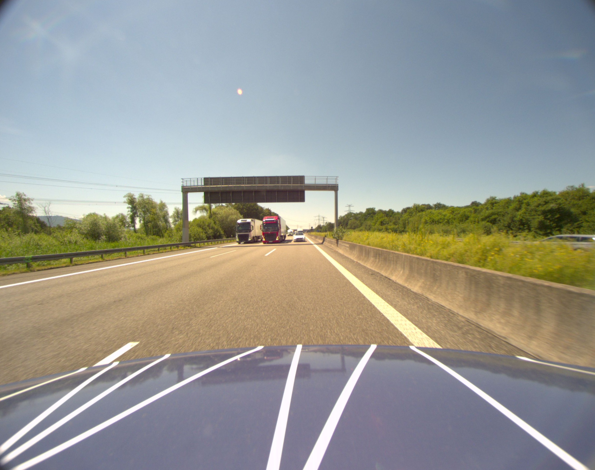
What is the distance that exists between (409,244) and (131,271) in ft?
40.8

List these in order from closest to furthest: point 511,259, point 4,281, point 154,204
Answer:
point 511,259, point 4,281, point 154,204

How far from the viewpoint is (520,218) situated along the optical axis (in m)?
55.6

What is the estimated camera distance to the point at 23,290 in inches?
296

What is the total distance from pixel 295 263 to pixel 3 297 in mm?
10015

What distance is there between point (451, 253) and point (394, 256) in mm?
1982

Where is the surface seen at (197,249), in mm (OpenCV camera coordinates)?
(-11421, 1622, 25005)

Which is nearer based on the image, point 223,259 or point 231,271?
point 231,271

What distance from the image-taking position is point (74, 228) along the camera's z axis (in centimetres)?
3486

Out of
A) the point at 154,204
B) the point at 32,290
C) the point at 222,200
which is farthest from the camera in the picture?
the point at 154,204

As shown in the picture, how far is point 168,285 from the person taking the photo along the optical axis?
296 inches

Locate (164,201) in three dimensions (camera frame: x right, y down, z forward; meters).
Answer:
(-43.35, -10.81, 71.92)

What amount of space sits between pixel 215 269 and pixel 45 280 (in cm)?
665

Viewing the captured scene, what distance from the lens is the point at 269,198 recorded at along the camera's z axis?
29328 millimetres

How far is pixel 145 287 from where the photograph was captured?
7.26m

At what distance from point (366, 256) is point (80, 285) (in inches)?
430

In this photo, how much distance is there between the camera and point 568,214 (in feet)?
163

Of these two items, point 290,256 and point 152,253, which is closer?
point 290,256

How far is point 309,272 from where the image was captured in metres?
8.85

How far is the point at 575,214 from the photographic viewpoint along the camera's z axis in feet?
164

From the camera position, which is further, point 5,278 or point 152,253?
point 152,253

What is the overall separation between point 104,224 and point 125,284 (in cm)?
3392

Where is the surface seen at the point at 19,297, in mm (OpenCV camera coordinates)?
(-8275, 1844, 6601)
